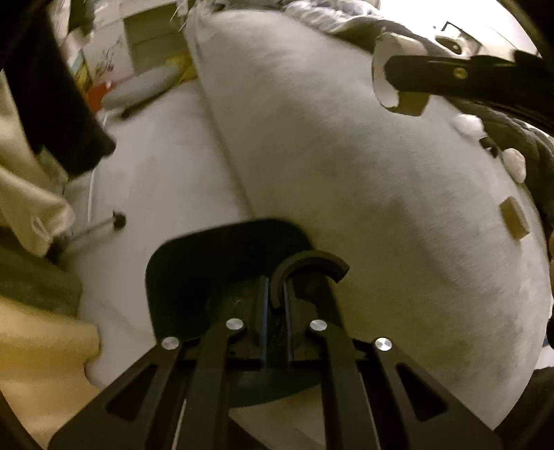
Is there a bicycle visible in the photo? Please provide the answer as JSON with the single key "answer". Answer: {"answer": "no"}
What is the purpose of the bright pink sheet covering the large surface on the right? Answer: The sheet is not pink; it is pale grey or white.
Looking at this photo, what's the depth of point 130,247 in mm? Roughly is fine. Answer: ~512 mm
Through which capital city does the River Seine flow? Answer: Paris.
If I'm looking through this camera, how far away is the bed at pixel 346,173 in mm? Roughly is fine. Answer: ~181 mm
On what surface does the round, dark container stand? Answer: On the floor.
